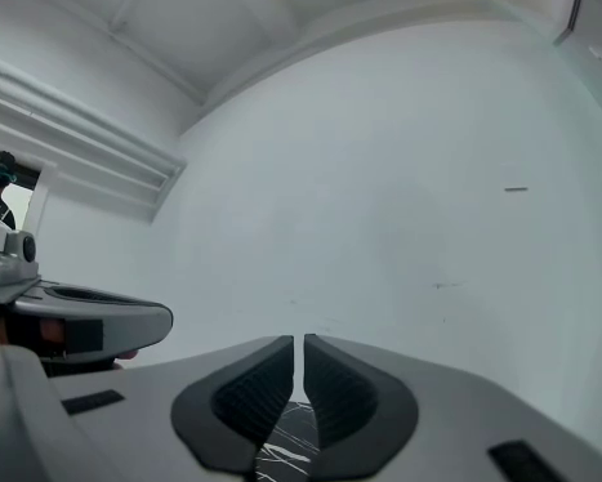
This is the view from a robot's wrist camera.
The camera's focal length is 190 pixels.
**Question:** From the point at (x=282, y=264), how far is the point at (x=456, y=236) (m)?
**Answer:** The actual distance between the point at (x=282, y=264) and the point at (x=456, y=236) is close to 0.599 metres.

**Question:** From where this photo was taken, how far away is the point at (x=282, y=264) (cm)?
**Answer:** The estimated depth of the point at (x=282, y=264) from the camera is 75.0 centimetres.

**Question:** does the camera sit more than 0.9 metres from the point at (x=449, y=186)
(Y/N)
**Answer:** N.

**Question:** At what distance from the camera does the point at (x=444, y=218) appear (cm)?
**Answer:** In this image, the depth of the point at (x=444, y=218) is roughly 51.3 centimetres.

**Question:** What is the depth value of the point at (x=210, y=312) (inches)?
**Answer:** The point at (x=210, y=312) has a depth from the camera of 35.0 inches.

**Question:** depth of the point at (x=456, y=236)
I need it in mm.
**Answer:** The distance between the lens and the point at (x=456, y=236) is 486 millimetres.

